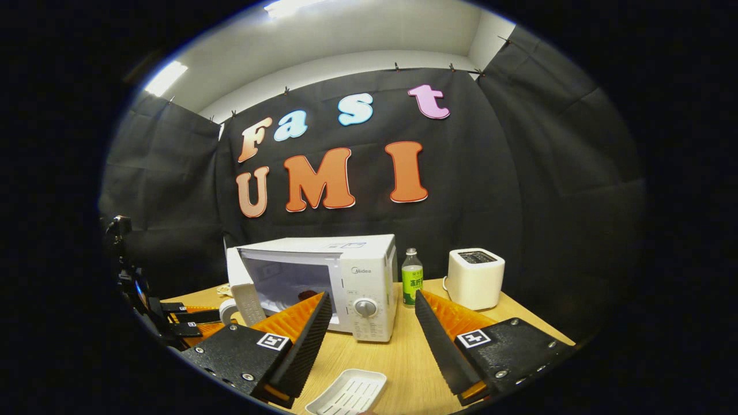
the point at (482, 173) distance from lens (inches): 26.7
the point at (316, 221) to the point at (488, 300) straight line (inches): 29.2
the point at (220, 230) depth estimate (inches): 35.8
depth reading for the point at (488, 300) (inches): 13.2
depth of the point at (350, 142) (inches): 30.6
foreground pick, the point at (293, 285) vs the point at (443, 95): point at (293, 285)
